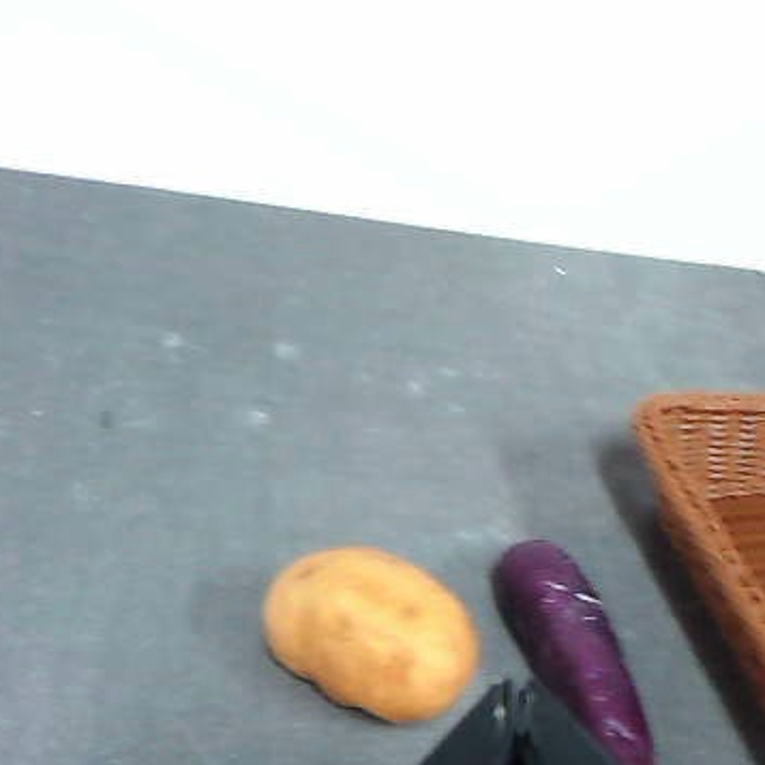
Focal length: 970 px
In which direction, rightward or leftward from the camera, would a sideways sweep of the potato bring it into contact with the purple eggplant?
Rightward
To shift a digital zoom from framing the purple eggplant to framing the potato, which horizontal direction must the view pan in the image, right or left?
Left
